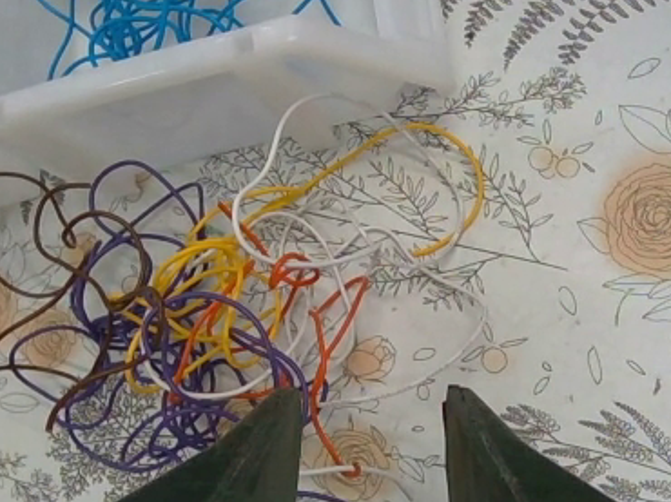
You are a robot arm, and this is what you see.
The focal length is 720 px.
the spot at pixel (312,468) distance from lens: 26.2 cm
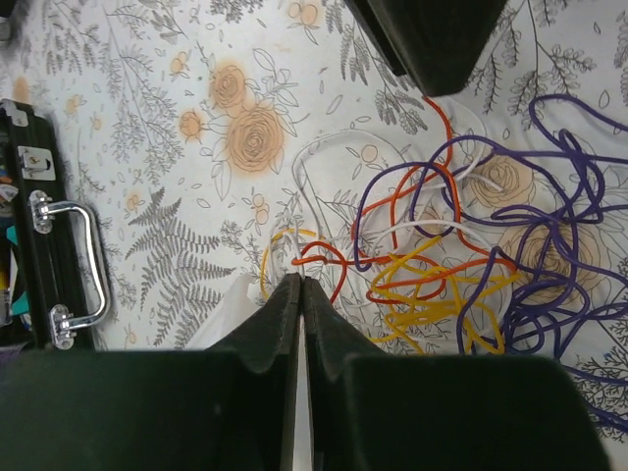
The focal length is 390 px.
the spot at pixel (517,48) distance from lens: 16.9 cm
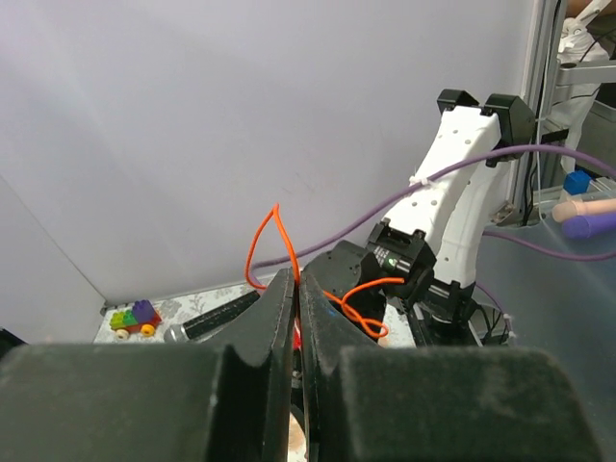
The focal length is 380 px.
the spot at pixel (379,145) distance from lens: 75.0 cm
